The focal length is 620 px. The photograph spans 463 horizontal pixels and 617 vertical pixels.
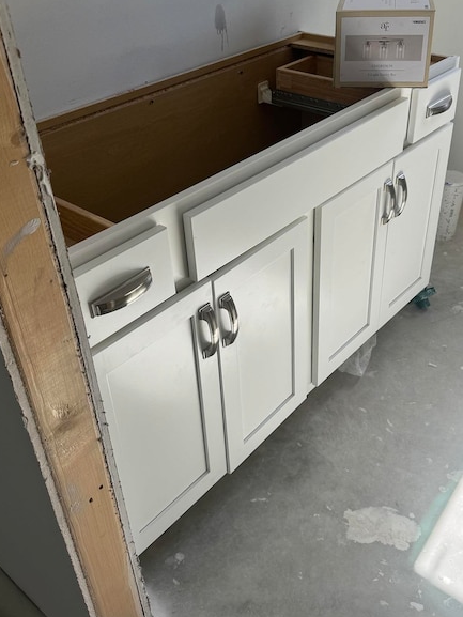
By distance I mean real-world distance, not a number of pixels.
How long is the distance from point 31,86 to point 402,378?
4.21 ft

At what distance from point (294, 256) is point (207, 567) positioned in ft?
2.38

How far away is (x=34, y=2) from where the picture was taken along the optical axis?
129 cm

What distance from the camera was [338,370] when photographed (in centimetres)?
192

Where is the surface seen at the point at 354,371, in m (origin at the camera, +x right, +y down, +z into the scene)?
(0.38, 0.19, 1.89)

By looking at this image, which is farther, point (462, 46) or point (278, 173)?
point (462, 46)

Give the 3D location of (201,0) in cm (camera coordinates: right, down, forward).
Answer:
(-8, -81, 162)

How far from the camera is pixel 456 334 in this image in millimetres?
2024

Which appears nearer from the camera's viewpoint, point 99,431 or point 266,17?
point 99,431

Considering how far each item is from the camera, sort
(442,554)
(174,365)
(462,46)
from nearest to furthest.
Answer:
(174,365) < (442,554) < (462,46)

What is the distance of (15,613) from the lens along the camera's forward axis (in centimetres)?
137

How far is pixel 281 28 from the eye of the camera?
6.24ft

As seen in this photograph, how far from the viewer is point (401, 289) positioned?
1.93 meters

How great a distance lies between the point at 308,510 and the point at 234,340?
52 centimetres

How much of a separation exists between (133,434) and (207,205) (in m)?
0.45

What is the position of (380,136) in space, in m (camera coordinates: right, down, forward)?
(0.36, -0.42, 1.48)

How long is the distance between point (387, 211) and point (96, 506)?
3.49ft

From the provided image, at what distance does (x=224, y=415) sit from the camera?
1.38 m

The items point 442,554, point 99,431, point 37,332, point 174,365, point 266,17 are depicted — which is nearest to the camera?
point 37,332

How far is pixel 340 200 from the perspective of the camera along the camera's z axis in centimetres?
143

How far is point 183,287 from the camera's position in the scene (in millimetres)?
1164

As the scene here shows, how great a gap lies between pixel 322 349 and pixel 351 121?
1.89 feet

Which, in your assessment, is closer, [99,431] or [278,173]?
[99,431]
